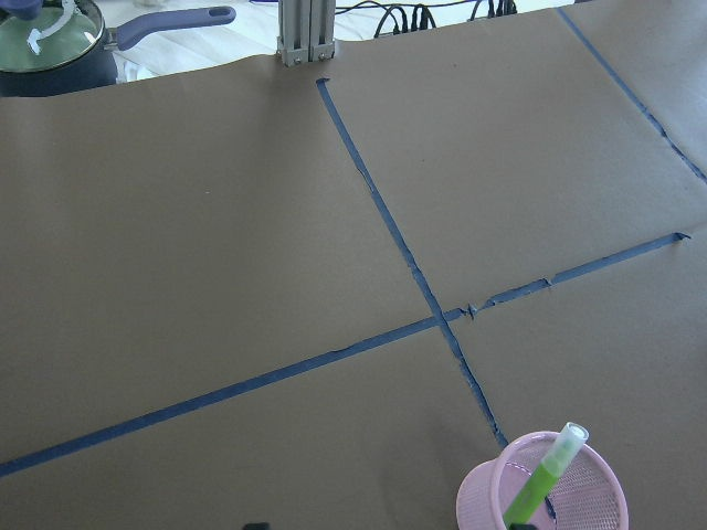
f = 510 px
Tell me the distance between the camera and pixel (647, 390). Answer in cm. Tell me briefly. 48.0 cm or so.
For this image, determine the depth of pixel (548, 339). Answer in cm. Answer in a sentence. That's 49.6 cm.
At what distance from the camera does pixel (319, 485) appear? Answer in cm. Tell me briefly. Roughly 41.2 cm from the viewpoint.
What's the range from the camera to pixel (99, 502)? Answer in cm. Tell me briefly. About 39.1 cm from the camera.
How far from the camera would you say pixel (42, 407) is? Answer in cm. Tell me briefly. 42.1 cm.
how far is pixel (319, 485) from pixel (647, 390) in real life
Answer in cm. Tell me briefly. Roughly 31.6 cm in a straight line.
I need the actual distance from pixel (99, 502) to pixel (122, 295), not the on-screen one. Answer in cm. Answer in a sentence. The distance is about 17.7 cm.
